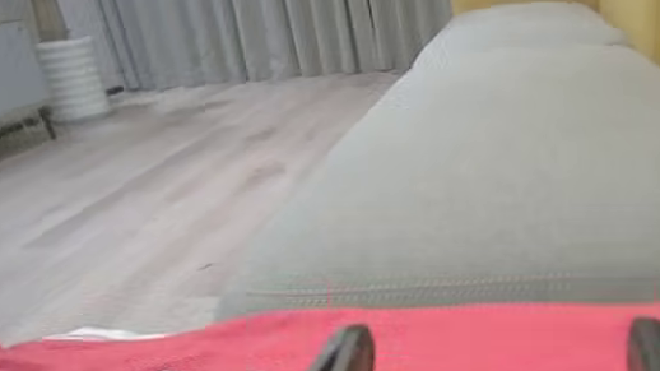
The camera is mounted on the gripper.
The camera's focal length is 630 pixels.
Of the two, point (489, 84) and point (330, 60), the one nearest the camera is point (489, 84).
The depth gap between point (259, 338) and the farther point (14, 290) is one hundred seventeen centimetres.
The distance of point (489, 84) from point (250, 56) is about two hundred ninety-three centimetres.
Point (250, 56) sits three hundred eighty-four centimetres from the camera.
